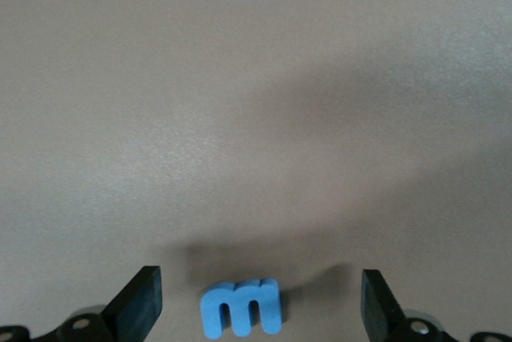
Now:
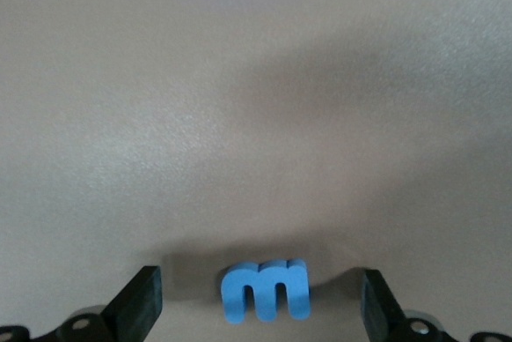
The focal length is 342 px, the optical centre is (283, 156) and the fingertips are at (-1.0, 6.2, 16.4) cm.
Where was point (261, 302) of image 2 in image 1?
[236, 318]
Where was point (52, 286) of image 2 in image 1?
[52, 292]
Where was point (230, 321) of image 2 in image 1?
[210, 336]
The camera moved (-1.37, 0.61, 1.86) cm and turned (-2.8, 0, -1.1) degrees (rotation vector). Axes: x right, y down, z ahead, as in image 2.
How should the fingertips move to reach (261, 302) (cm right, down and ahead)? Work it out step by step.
Match in image 1: (236, 318)
Lens distortion: small
With the camera's turn undone = (236, 318) rotated by (2.8, 0, 1.1) degrees = (234, 297)
Parallax in x = 234 - 261 = -27 px
Pixels from centre = 234 - 283 = -49 px
Depth = (focal length * move right - pixels from centre * move ahead) / parallax = (342 * (-1.37) - (-49) * 1.86) / (-27) = (-468.54 - (-91.14)) / (-27) = -377.4 / (-27) = 14.0 cm
Right of the camera = (x - centre x) * depth / focal length = (261 - 283) * 14.0 / 342 = -0.9 cm
Down from the camera = (y - centre y) * depth / focal length = (302 - 156) * 14.0 / 342 = 6.0 cm
Offset = (right, down, depth) - fingertips = (-0.9, 6.0, 14.0) - (-1.0, 6.2, 16.4) = (0.1, -0.2, -2.4) cm
Between the fingers? yes
